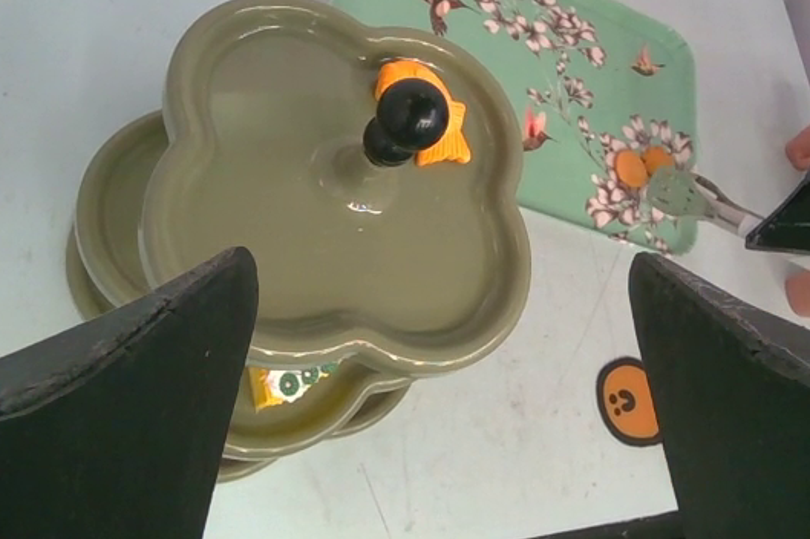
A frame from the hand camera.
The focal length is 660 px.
Operator: Camera-to-top tier near (386,244) range in inches?
Robot: 12.2
Operator: Say the depth of the floral tray near (593,68). Answer in inches.
Robot: 30.1
Operator: Tell me how wide the top tier near (386,244) is. Answer in inches.
Robot: 6.8
Operator: How far is the top tier near (386,244) to the floral tray near (593,68) in inches?
Robot: 20.6
